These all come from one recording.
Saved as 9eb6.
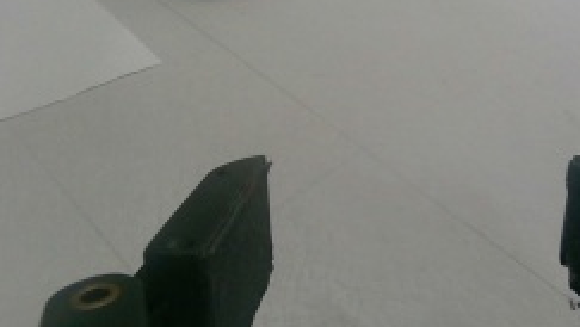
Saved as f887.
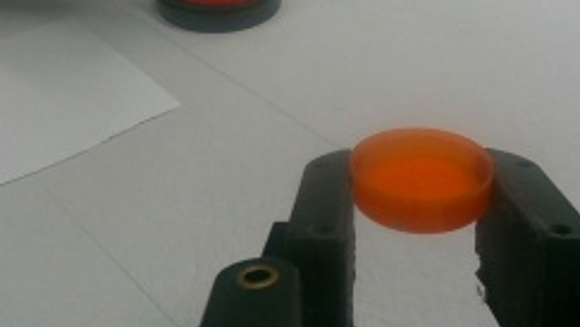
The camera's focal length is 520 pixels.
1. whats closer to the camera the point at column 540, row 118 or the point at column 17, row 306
The point at column 17, row 306
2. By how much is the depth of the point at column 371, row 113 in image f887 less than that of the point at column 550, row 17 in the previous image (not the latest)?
4.0 centimeters
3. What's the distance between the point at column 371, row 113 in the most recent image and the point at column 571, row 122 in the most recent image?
Around 9.2 centimeters
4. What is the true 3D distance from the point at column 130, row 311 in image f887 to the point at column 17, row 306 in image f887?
Around 3.4 centimeters
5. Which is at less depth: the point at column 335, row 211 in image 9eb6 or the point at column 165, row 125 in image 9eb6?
The point at column 335, row 211 in image 9eb6
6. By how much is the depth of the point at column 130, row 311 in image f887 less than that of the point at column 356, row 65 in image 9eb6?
7.1 centimeters
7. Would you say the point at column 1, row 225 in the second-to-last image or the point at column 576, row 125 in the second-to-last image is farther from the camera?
The point at column 576, row 125 in the second-to-last image
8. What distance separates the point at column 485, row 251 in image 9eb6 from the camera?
Around 16.7 centimeters
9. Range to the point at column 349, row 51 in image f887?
Around 26.5 centimeters
